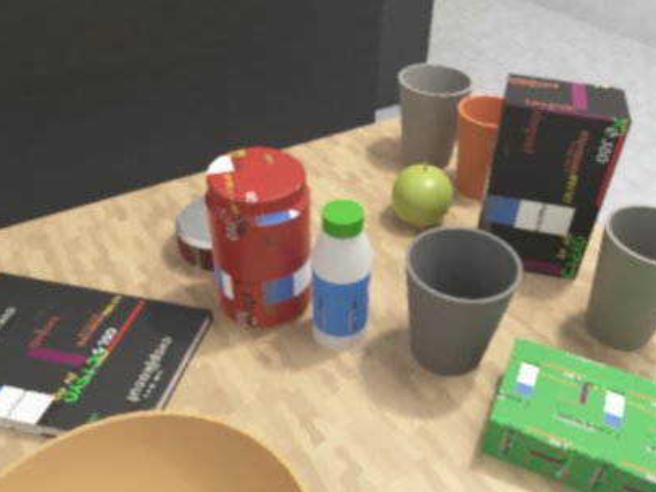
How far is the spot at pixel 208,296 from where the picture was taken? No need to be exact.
533 millimeters
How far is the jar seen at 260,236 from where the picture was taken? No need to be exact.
437 millimeters
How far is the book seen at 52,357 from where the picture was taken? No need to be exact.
463 millimeters
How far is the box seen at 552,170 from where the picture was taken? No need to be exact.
489 millimeters
